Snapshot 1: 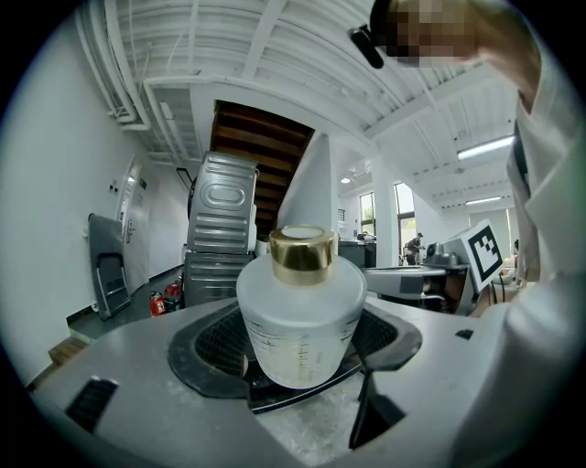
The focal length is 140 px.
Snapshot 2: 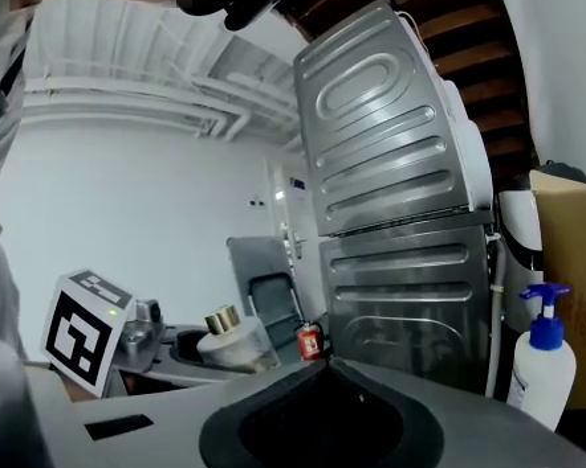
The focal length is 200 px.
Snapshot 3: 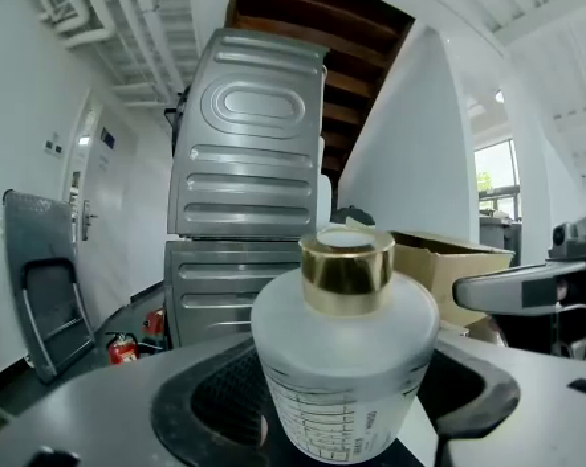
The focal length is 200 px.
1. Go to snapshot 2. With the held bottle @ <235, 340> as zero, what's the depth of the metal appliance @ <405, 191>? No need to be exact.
31 cm
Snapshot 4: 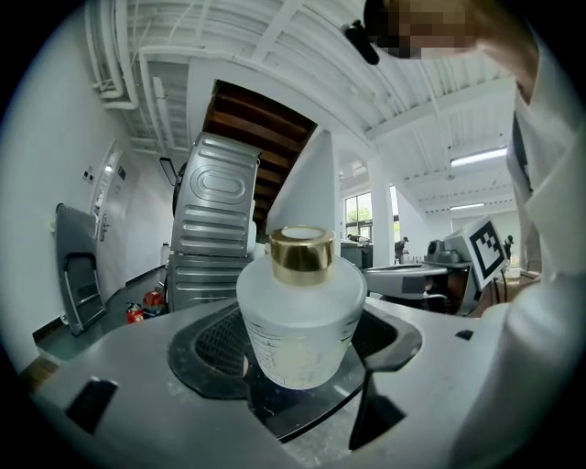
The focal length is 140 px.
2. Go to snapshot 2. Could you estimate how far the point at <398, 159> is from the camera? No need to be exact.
47 cm
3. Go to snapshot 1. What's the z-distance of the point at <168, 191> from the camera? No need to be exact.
246 cm
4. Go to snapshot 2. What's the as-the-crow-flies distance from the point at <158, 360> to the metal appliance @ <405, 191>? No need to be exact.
55 cm
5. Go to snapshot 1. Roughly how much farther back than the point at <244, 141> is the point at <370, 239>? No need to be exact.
59 cm
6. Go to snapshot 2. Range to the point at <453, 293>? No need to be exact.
36 cm
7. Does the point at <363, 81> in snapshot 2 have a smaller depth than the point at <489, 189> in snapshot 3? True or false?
True
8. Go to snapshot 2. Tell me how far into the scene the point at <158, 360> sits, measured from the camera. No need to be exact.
13 cm
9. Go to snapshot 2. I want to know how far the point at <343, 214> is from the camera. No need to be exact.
60 cm
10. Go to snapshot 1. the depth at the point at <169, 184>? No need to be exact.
243 cm
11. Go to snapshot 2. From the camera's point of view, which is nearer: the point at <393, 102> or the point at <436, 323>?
The point at <436, 323>
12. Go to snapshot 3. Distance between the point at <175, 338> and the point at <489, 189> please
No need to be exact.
785 cm
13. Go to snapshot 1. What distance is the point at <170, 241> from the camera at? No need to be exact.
290 cm
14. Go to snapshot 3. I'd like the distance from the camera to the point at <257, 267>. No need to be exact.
62 cm
